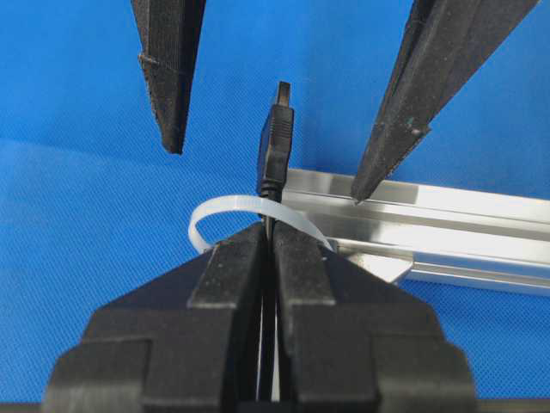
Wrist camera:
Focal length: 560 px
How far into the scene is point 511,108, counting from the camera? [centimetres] Its depth is about 28.0 cm.
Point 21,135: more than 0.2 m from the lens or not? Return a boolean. true
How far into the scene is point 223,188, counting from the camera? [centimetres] About 24.8 cm.
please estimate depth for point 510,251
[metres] Roughly 0.206 m.
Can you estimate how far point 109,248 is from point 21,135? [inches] About 2.9 in, straight-line.
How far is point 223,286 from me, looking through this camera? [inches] Approximately 3.8 in.
